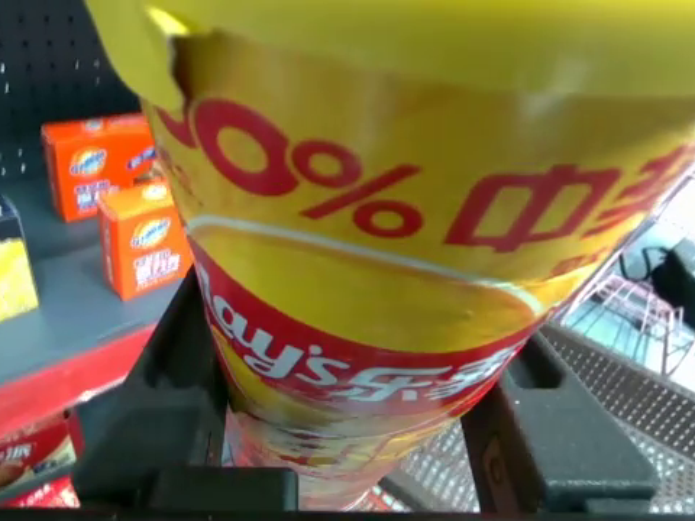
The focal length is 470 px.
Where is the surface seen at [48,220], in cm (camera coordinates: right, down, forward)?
(-31.9, -4.3, 48.1)

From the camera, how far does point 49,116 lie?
1.692ft

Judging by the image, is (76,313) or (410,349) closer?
(410,349)

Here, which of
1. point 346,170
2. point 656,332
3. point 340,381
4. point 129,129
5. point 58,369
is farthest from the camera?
point 656,332

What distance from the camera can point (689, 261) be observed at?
2.024 meters

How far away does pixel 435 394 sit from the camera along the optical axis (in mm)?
75

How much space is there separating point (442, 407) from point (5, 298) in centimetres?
41.8

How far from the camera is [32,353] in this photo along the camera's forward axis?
0.365 metres

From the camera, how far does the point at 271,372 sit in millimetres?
72

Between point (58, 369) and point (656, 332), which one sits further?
point (656, 332)

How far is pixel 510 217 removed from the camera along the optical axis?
48 millimetres

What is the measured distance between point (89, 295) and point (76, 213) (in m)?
0.120

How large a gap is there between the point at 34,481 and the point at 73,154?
0.459m

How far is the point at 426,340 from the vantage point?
6.3cm

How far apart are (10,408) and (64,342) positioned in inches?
2.45

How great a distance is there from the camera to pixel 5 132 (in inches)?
19.36

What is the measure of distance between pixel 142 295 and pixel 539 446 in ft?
1.407

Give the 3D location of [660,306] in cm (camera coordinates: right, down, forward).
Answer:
(121.0, 17.7, 196.5)

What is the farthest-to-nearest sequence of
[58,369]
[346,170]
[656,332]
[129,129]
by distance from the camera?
[656,332]
[129,129]
[58,369]
[346,170]

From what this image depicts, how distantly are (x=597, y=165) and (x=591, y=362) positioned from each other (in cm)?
67.9

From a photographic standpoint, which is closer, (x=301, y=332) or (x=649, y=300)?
(x=301, y=332)

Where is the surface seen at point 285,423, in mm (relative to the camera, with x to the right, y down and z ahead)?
(-11, 29, 84)

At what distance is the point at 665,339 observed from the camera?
1.911 metres
